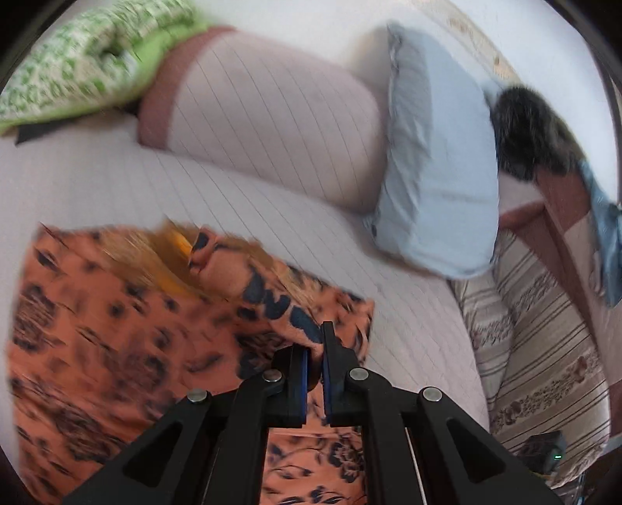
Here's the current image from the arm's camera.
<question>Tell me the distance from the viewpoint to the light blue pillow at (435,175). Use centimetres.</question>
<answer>32.7 cm.</answer>
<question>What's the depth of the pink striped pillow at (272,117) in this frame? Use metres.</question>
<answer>0.342 m.</answer>
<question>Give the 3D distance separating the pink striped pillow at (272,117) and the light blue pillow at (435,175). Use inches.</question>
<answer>11.2 in.</answer>
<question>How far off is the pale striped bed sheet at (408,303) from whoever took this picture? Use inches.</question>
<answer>16.4 in.</answer>
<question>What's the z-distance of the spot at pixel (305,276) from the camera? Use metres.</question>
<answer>0.330 m.</answer>
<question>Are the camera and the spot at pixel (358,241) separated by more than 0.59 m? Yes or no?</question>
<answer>No.</answer>
